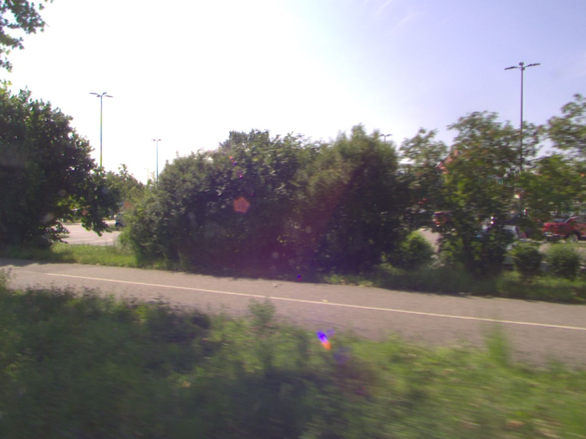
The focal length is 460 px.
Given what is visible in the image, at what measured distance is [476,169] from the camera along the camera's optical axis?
31.1ft

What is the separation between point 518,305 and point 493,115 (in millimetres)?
3895

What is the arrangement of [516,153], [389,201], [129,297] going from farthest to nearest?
[389,201] > [516,153] > [129,297]

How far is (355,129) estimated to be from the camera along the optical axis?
1073 cm

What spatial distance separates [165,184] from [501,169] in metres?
8.53

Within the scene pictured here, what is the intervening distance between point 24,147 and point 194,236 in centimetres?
834

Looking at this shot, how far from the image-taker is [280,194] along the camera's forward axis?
11.4 meters

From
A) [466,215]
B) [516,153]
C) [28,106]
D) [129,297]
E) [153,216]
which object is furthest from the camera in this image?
[28,106]

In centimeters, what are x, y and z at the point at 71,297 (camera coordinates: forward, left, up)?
(737, 362, -123)

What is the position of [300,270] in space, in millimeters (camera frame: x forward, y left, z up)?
(11091, -154, -1157)

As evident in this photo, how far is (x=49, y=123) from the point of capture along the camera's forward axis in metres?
18.6

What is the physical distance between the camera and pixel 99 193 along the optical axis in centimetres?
1907

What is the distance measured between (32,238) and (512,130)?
1750 centimetres

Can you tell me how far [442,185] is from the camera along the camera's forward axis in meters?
10.1

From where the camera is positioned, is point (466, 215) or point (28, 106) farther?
point (28, 106)

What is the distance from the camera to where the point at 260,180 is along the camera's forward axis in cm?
1189

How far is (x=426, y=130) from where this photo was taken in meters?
10.4

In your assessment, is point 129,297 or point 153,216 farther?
point 153,216

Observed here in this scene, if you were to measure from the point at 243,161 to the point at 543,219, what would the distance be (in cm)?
674

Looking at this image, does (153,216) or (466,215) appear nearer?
(466,215)

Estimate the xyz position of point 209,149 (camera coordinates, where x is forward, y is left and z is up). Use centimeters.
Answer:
(1286, 236, 190)

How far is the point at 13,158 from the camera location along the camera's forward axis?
54.9ft

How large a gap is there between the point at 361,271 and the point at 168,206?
5263mm
